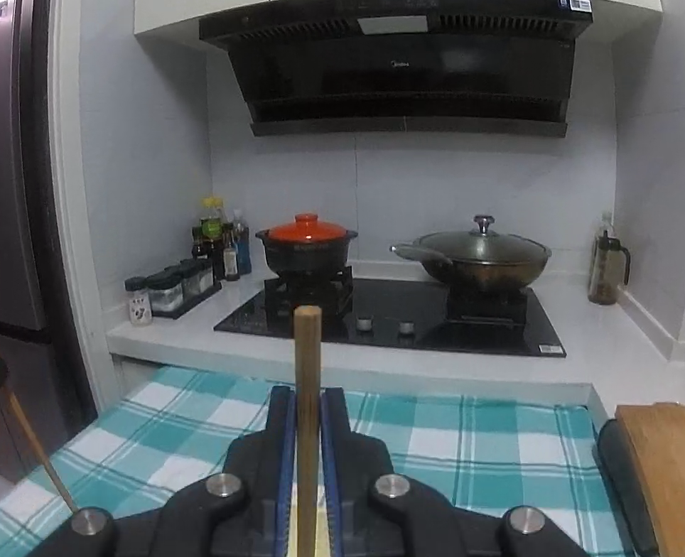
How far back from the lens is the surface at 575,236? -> 114.2 cm.
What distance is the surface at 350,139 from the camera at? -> 122.4 cm.
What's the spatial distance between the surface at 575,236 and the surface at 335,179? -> 73.2 cm.
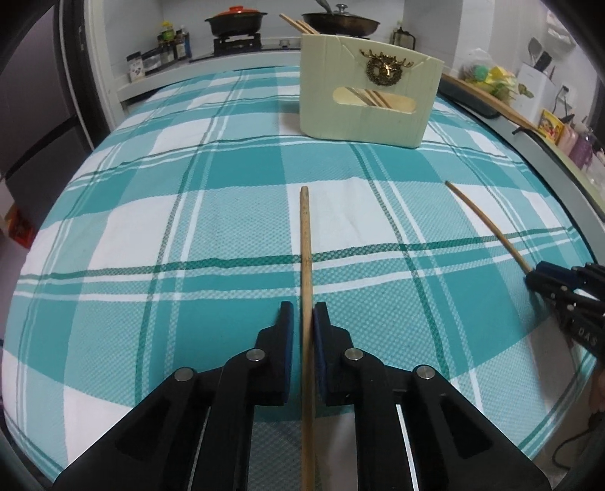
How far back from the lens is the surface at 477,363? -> 10.1 cm.
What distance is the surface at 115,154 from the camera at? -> 24.7 cm.
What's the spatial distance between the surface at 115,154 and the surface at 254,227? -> 29.1 cm.
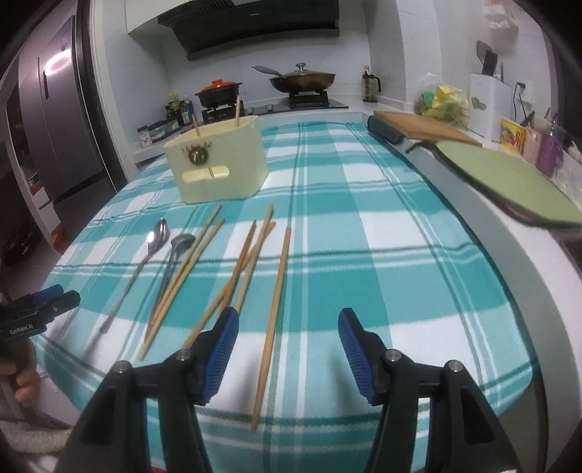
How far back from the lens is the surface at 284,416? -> 12.9 cm.
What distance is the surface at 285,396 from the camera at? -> 14.1 cm.
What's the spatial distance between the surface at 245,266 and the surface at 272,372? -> 12.7 cm.
